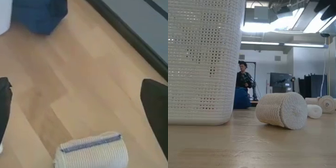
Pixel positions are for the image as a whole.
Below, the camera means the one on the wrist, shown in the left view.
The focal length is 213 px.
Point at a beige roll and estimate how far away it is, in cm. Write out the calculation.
Location: (92, 153)
Edges: (54, 164), (126, 148)
Size in the image = √((126 − 54)² + (164 − 148)²) = 74 px
True size ≈ 11.2 cm
Distance = focal length × true size ÷ size in the image = 213 × 11.2 ÷ 74 = 32.2 cm
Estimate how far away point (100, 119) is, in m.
0.390
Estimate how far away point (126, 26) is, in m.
0.501
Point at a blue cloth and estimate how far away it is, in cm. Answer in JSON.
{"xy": [38, 5], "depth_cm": 46.7}
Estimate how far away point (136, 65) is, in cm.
46.4
